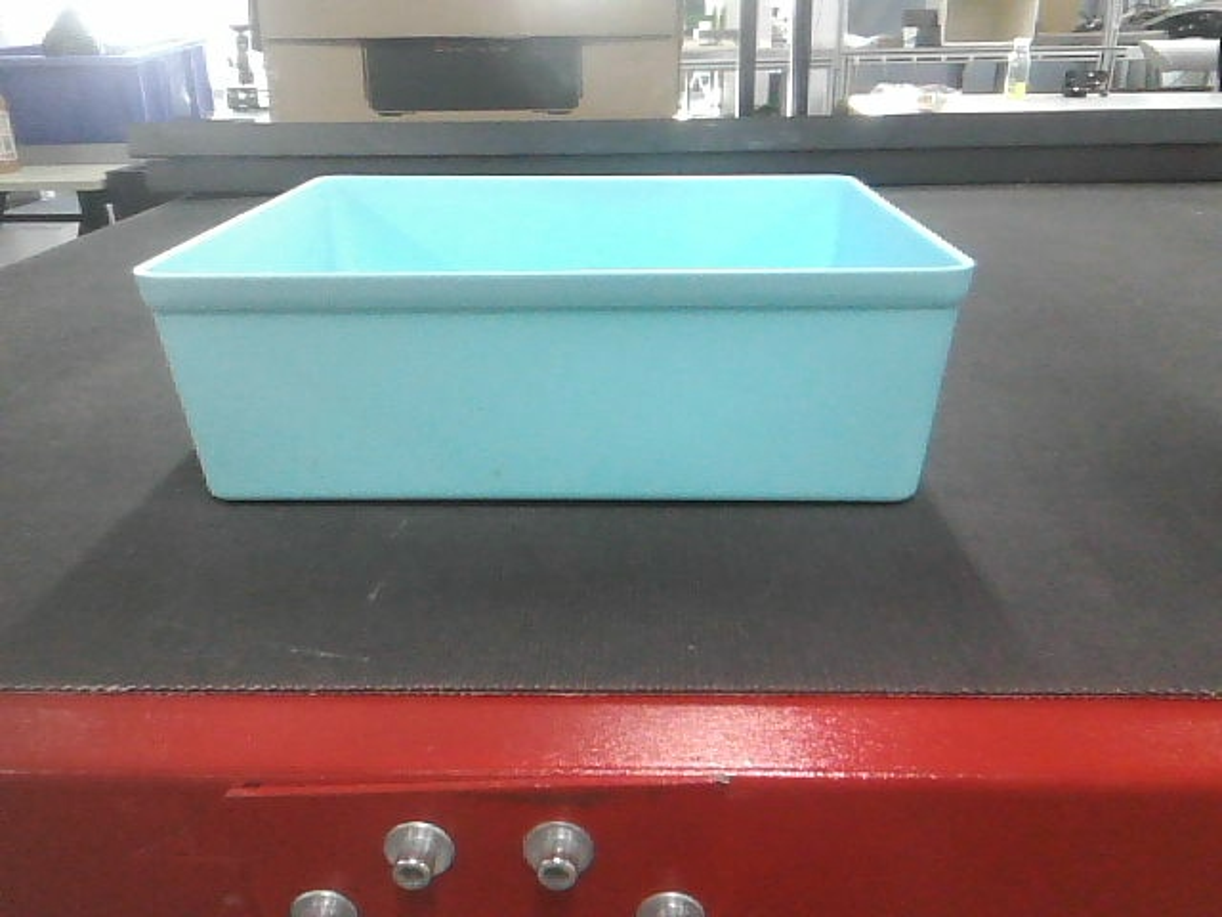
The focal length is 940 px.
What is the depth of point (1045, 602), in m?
0.322
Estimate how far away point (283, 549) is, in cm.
37.0
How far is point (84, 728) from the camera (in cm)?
27.7
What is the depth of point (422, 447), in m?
0.384
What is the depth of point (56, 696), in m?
0.292
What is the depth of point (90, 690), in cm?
29.3
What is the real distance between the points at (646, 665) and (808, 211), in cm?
36.0
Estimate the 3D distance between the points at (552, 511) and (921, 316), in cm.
16.5
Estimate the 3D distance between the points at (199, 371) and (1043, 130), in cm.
99.0
